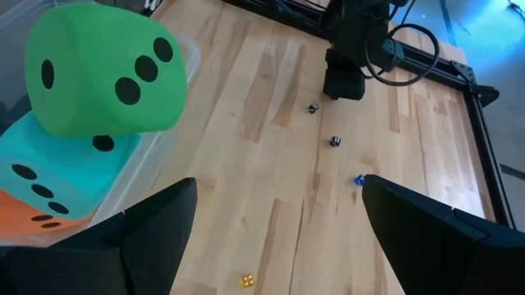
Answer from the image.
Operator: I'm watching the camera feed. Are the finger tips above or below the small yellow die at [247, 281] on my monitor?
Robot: above
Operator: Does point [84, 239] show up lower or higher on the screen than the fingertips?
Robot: lower
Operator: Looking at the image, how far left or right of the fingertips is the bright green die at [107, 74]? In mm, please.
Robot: left: 97 mm
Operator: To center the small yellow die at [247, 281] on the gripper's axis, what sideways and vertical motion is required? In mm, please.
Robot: left: 28 mm, down: 217 mm
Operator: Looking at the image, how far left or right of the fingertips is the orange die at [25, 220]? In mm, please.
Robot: left: 244 mm
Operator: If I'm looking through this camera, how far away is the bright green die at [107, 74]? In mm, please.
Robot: roughly 148 mm
